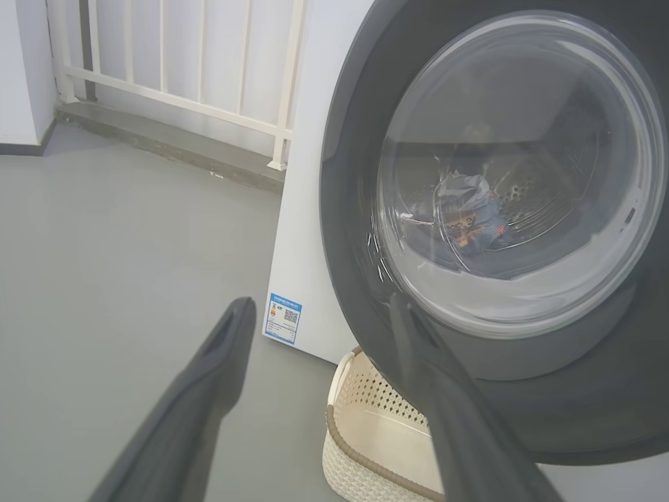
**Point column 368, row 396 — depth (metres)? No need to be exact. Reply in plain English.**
In this image, the depth of point column 368, row 396 is roughly 0.63 metres.

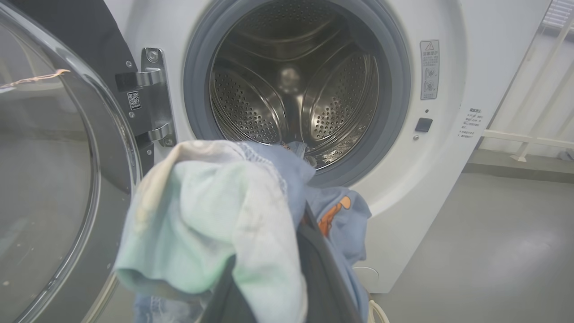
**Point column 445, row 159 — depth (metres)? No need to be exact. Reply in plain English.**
In this image, the depth of point column 445, row 159 is roughly 0.36 metres.

